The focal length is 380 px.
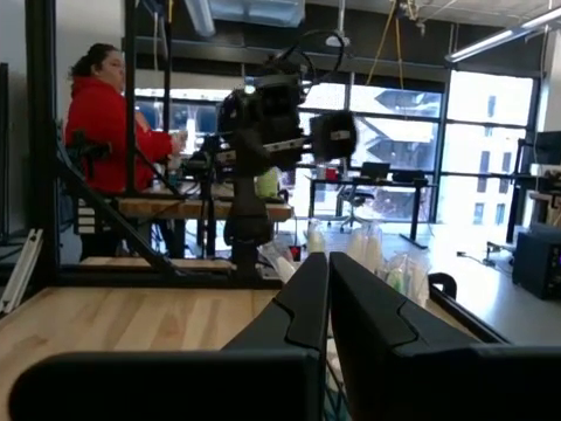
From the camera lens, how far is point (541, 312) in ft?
8.509

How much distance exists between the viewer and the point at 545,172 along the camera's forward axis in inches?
138.32

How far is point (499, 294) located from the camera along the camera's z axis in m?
2.913

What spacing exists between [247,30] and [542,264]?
3.612 meters

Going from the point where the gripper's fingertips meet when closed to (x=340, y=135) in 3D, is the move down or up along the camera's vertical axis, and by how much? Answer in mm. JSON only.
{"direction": "up", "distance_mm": 110}

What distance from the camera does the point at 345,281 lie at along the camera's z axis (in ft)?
0.280

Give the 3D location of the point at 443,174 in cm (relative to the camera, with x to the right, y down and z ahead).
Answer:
(208.3, -45.5, 473.6)

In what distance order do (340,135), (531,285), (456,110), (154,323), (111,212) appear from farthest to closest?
(456,110) > (531,285) > (111,212) > (154,323) > (340,135)

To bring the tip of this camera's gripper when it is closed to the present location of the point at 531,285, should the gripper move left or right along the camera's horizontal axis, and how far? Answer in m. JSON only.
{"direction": "right", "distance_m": 2.015}

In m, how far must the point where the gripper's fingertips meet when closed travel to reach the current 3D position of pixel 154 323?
0.545

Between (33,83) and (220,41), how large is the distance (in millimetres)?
3797

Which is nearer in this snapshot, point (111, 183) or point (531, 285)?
point (111, 183)

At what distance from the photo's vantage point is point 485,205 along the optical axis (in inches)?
189.71

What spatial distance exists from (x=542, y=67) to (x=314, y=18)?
2.960 m

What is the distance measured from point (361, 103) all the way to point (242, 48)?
1.541 meters

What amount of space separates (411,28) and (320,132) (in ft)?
15.496

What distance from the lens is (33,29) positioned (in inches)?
25.26

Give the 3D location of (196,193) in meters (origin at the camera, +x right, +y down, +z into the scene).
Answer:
(-0.406, -0.083, 1.879)

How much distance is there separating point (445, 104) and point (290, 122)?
476.1cm

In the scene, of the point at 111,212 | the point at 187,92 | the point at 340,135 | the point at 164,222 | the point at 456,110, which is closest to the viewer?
the point at 340,135

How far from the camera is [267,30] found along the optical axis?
412.4 cm

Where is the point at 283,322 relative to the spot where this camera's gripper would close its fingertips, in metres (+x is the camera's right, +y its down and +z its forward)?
(-0.015, 0.002, -0.043)

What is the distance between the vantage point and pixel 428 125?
465.4 cm

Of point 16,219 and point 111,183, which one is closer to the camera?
point 111,183

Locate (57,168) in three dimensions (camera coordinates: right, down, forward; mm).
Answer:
(-388, -72, 676)

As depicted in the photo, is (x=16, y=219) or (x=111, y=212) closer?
(x=111, y=212)

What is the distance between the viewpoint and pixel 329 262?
0.097 m
